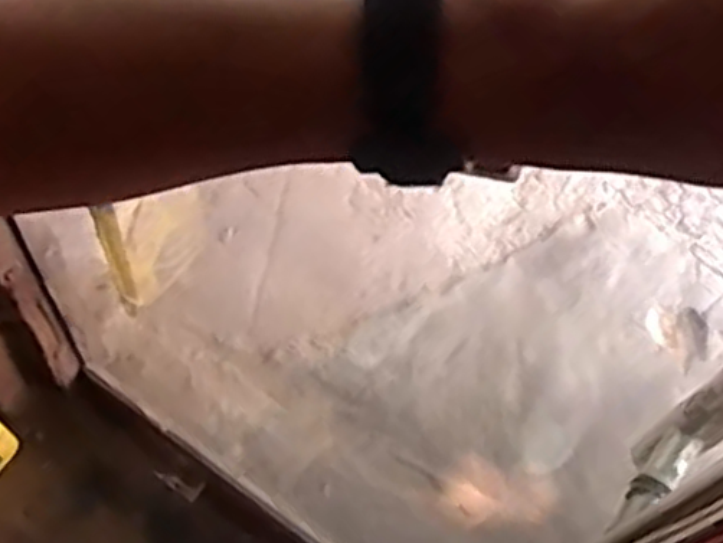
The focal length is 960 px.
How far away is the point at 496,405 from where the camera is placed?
1.630m

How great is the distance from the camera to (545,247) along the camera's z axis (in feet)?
5.843

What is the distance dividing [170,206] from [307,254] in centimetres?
25.6

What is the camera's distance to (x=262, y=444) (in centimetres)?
155.5

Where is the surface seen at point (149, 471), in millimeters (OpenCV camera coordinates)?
(-338, 318, 1498)

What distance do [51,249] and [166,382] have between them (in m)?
0.398

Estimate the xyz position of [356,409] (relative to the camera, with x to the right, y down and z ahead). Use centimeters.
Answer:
(-0.8, 23.2, 159.9)

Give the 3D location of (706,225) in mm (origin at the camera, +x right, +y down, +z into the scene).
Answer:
(647, -85, 1849)

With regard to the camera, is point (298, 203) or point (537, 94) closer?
point (537, 94)

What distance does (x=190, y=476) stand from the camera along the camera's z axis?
1.494 m

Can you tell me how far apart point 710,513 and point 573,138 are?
0.243 m

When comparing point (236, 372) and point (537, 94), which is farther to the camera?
point (236, 372)

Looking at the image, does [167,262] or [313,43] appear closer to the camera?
[313,43]

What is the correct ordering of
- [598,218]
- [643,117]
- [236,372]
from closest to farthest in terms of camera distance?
[643,117], [236,372], [598,218]

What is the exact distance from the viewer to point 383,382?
5.346 ft

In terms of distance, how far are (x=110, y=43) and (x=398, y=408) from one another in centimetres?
135.6

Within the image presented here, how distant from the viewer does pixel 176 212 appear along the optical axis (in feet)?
5.430

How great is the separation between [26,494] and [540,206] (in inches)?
40.92

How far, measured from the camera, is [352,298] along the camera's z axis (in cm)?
169.7

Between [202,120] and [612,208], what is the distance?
5.246 ft

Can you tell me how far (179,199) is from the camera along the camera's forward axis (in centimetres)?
168.4

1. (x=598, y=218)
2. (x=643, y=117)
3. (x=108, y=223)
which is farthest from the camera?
(x=598, y=218)

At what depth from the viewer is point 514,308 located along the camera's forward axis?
172.4cm
